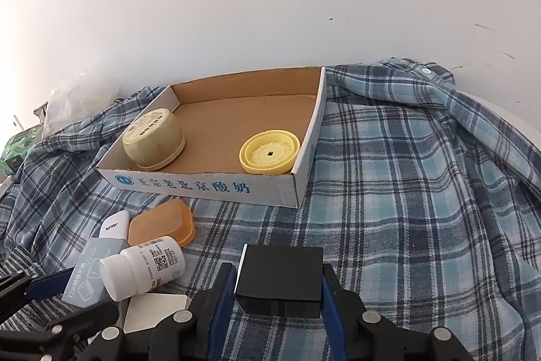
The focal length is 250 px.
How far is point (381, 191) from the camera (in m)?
0.188
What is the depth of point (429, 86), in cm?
19.1
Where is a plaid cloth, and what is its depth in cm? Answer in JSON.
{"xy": [434, 210], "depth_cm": 16.5}
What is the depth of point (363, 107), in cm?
24.9
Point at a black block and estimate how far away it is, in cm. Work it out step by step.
Position in the image: (279, 279)
Endpoints: (238, 278), (320, 283)
Size in pixels = √((320 - 238)² + (283 - 278)²) = 82 px
Physical size ≈ 3.8 cm
Depth = focal length × physical size / size in pixels = 250 × 3.8 / 82 = 11.6 cm
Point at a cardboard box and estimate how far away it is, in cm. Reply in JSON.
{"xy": [219, 112], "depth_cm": 31.3}
